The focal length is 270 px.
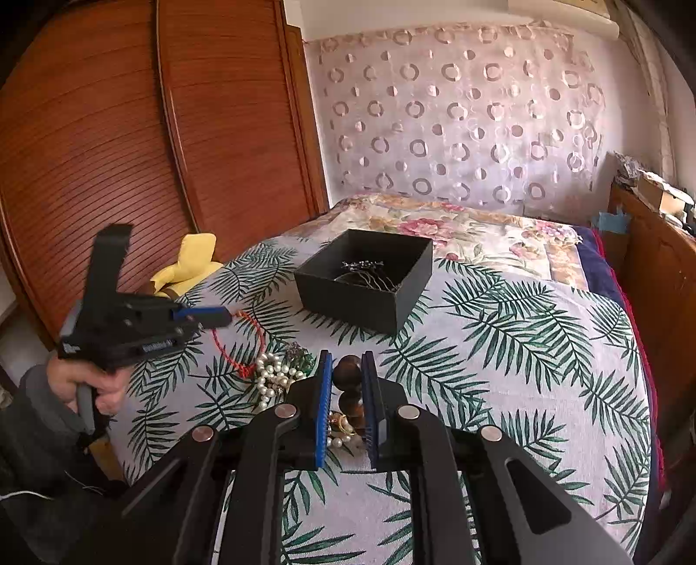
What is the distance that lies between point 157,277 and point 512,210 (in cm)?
221.4

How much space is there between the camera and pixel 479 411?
18.6 cm

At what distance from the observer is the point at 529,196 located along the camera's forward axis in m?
1.630

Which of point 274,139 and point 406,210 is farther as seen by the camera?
point 406,210

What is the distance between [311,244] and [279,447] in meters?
0.460

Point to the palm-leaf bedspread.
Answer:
(522,348)

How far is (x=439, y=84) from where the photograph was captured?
4.924ft

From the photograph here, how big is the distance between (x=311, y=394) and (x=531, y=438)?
190 millimetres

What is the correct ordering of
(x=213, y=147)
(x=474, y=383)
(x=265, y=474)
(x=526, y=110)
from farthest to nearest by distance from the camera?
(x=526, y=110) > (x=213, y=147) > (x=474, y=383) > (x=265, y=474)

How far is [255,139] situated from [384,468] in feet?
4.229

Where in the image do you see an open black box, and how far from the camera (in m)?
[365, 305], 0.272 m

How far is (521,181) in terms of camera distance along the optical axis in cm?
161.3

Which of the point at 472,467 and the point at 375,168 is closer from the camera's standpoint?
the point at 472,467

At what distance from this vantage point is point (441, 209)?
133.2 centimetres

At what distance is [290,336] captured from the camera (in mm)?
301

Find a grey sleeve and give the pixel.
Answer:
(34, 418)

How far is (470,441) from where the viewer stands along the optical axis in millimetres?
66

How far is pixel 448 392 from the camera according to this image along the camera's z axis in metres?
0.209

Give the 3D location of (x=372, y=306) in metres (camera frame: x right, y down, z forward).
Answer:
(0.024, 0.024, 0.268)

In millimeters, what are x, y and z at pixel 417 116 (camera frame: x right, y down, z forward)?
(532, -1286, 1732)
